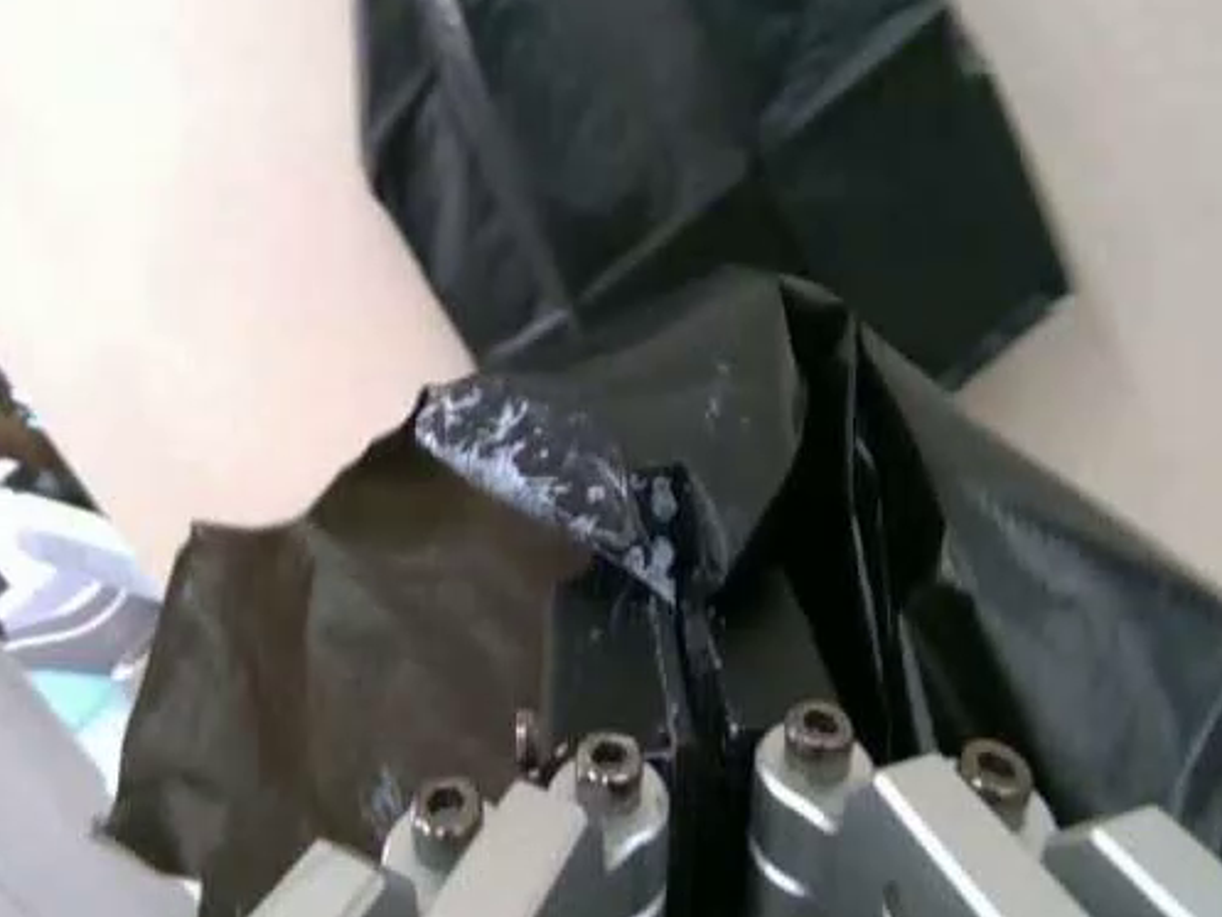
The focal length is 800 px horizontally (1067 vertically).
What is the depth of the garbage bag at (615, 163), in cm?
40.7
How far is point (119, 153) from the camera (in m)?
0.54
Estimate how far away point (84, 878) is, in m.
1.19
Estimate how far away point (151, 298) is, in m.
0.58
